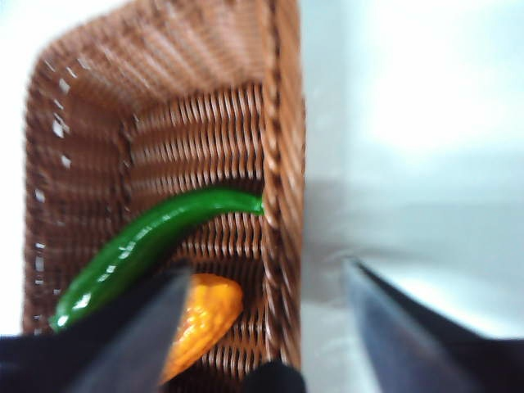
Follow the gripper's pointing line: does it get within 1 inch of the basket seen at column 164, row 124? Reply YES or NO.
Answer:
NO.
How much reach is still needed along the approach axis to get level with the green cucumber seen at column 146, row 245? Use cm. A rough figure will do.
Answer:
8
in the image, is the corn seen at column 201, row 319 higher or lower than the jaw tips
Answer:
Lower.
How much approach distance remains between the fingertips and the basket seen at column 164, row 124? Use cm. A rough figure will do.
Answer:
14
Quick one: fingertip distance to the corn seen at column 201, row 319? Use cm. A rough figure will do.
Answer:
5
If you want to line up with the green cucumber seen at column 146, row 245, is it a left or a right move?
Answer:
left
